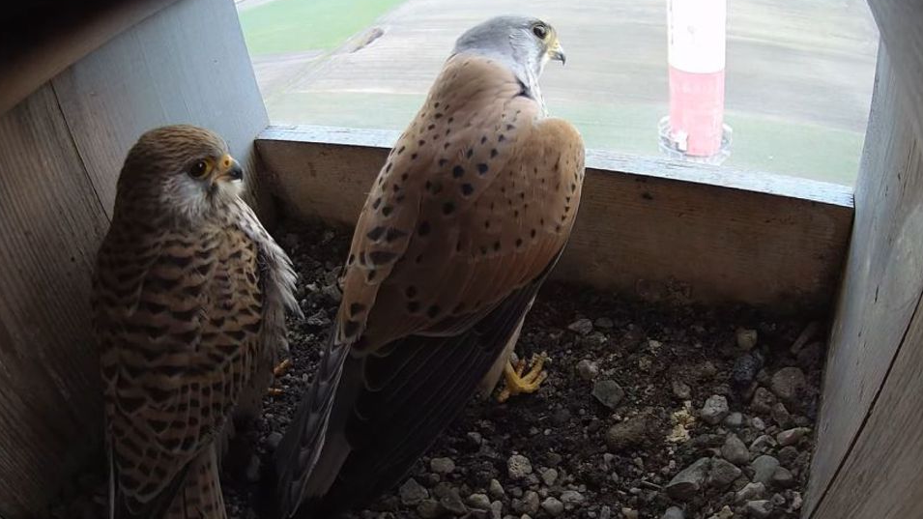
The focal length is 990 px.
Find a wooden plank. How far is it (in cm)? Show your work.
Position in the image: (622, 225)
Edges: (266, 163), (843, 260)
Size in the image = √((843 - 266)² + (260 - 163)²) = 585 px
Physical size ≈ 37.3 cm
Distance = focal length × physical size / size in the image = 990 × 37.3 / 585 = 63.1 cm
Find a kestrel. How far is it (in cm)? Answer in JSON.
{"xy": [435, 273], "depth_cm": 52.8}
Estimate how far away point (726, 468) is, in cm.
55.4
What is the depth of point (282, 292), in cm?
59.6
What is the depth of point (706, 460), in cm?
56.4
